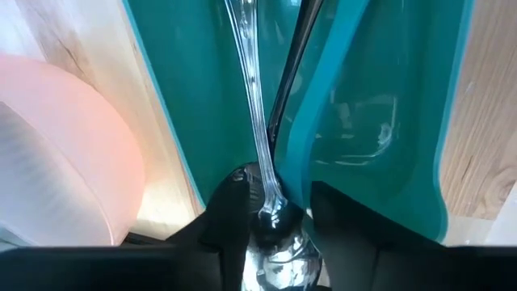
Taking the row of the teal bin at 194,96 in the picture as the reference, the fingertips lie below it.
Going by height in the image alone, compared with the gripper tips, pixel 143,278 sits lower.
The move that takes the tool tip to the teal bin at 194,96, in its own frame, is 4 centimeters left, 4 centimeters up and 1 centimeter forward.
